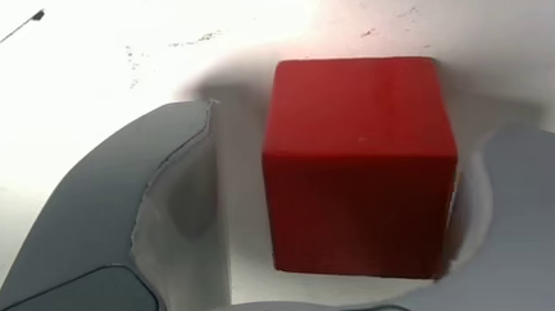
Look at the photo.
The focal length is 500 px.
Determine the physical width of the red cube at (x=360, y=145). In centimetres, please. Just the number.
3.8

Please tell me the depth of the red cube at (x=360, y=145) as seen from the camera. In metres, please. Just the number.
0.102

